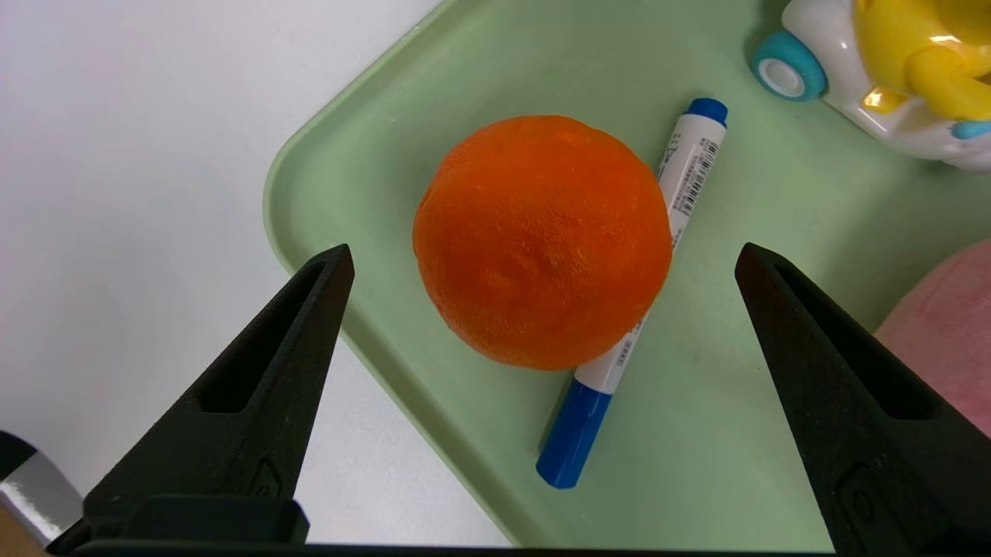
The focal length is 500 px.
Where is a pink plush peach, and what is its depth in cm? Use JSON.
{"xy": [944, 325], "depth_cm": 13.3}
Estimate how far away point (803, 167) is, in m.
0.181
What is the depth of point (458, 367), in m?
0.196
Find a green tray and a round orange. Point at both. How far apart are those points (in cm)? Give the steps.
Green tray: at (735, 464), depth: about 19.1 cm
Round orange: at (542, 240), depth: about 11.6 cm
Difference in the image plane: about 11.3 cm
Depth difference = 19.1 - 11.6 = 7.5 cm
Distance = sqrt(difference in the image plane^2 + depth difference^2) = sqrt(11.3^2 + 7.5^2) = 13.6 cm
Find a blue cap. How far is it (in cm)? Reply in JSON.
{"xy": [574, 438], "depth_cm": 18.0}
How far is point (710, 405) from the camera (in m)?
0.190
